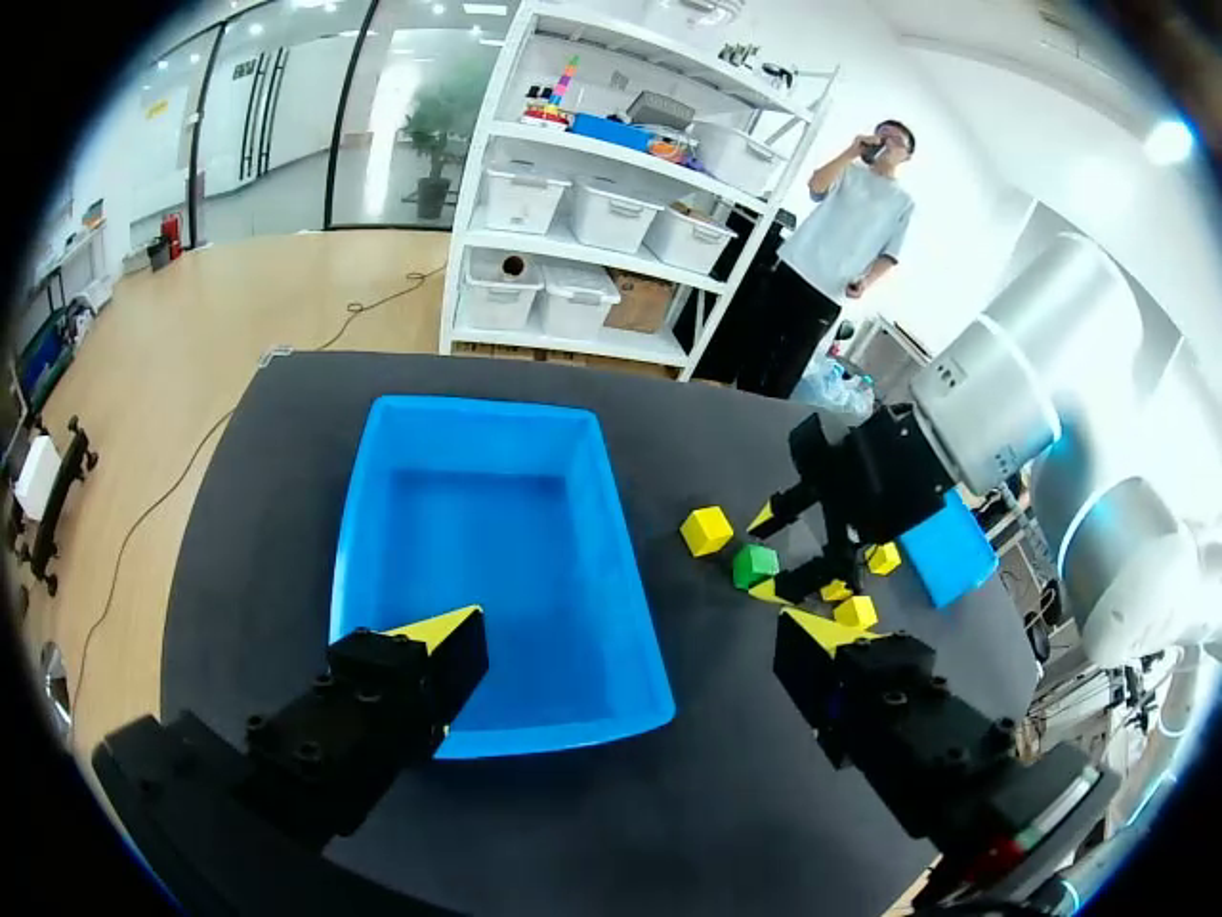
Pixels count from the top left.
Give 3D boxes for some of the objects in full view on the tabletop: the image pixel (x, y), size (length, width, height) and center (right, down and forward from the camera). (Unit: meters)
- yellow cube: [707, 530], [0.035, 0.030, 0.028], [0.081, 0.066, 0.338] m

